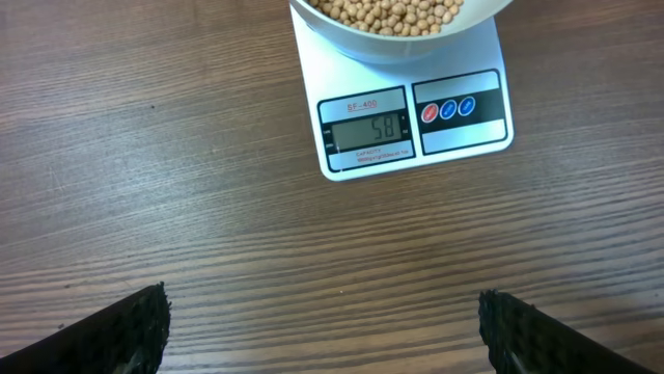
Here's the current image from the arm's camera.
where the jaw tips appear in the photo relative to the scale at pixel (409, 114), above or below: below
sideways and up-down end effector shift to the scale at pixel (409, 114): right by 6 centimetres and up by 1 centimetre
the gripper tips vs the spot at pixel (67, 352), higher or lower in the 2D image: higher
